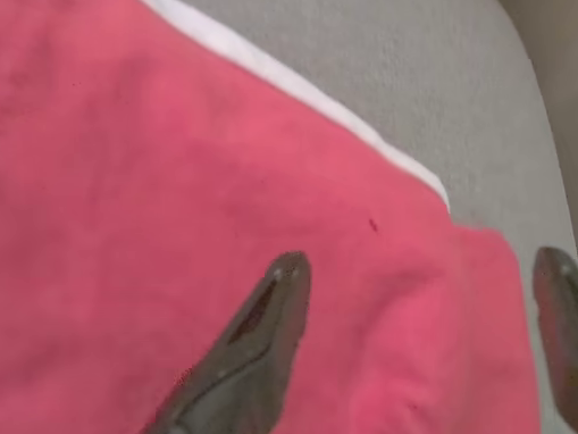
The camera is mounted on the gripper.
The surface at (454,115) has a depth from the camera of 272 millimetres.
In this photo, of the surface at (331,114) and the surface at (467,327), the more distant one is the surface at (331,114).
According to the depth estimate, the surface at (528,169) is 279 millimetres from the camera.
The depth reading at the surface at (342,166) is 207 millimetres.
